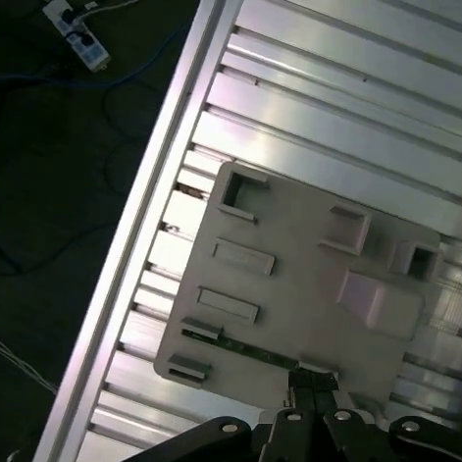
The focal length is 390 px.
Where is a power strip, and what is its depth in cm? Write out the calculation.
Position in the image: (93, 54)
Edges: (67, 42), (86, 27)
Size in pixels = sqrt((86 - 67)^2 + (42 - 27)^2) = 24 px
Real size: about 7.2 cm
Depth = focal length * real size / size in pixels = 390 * 7.2 / 24 = 117.0 cm
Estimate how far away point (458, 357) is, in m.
0.37
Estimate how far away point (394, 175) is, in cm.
37.1
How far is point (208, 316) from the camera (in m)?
0.35
